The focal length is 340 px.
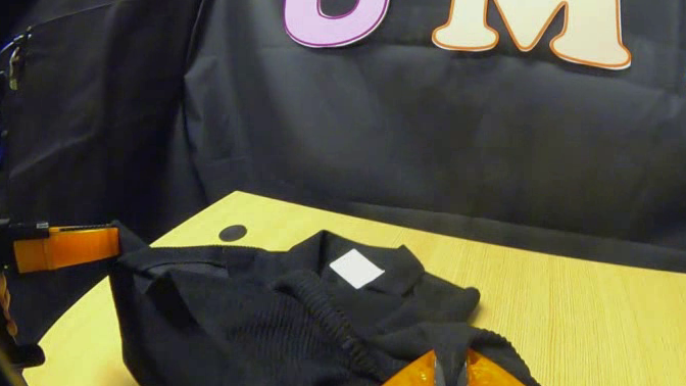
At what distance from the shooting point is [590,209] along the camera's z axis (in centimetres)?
50.9

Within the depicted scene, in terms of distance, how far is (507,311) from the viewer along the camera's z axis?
0.337 metres

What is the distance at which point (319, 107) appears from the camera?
0.705 m

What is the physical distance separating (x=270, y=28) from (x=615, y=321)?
2.950 ft

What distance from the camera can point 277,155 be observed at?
0.804 meters

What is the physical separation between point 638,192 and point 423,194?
17.13 inches

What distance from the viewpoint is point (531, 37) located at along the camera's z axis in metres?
0.462

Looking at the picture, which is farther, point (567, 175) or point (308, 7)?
point (308, 7)

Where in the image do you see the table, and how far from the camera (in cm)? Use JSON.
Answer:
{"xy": [635, 327], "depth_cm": 26.2}

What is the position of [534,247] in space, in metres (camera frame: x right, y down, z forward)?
(0.381, 0.119, 0.587)

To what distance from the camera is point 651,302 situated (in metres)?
0.291

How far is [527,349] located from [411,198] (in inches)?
17.47

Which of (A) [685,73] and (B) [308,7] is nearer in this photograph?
(A) [685,73]

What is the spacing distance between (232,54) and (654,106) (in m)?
0.923

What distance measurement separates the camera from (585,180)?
498mm

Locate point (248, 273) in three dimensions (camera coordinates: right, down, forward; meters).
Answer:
(-0.137, 0.119, 0.447)

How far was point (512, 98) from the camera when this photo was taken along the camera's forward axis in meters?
0.517
